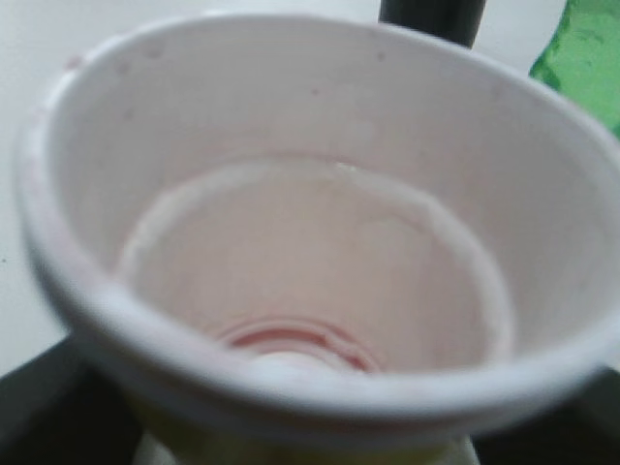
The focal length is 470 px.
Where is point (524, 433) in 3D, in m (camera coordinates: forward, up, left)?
(0.081, -0.037, -0.036)

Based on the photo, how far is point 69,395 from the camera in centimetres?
7.0

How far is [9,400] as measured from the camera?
68mm

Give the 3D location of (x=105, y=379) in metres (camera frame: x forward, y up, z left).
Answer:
(0.081, -0.028, 0.035)

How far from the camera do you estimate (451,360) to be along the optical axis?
11.0 cm

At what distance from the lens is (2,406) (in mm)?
67

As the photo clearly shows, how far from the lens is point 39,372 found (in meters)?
0.077

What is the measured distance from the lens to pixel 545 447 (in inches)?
2.92

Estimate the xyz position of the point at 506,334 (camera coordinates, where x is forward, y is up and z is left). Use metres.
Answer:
(0.091, -0.023, -0.037)

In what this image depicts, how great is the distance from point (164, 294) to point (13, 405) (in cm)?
4.3

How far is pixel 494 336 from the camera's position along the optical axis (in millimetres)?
93

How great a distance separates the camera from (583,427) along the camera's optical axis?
2.54 inches

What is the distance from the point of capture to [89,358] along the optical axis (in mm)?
80
